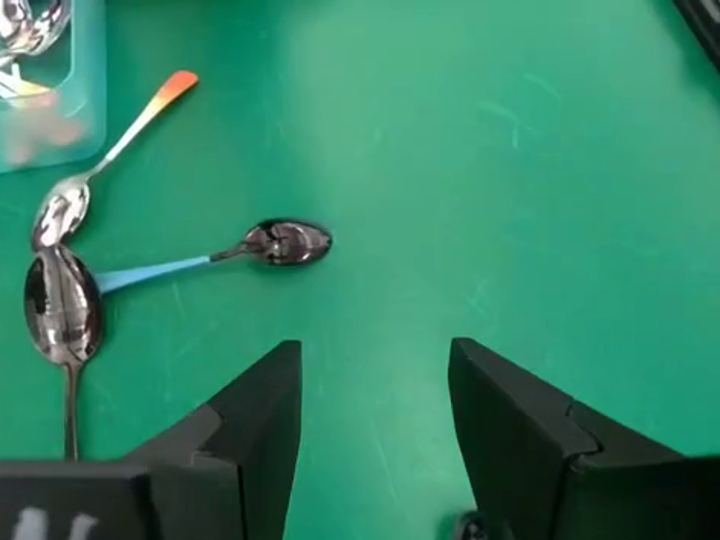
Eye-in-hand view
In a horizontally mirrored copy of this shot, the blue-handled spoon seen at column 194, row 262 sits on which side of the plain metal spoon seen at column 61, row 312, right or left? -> Left.
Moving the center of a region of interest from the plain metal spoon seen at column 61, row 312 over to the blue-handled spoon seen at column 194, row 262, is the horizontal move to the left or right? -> Right.
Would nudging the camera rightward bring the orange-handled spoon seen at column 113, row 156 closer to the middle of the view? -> No.
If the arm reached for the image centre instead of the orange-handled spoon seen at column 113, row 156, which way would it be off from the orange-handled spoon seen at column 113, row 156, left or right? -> Right.
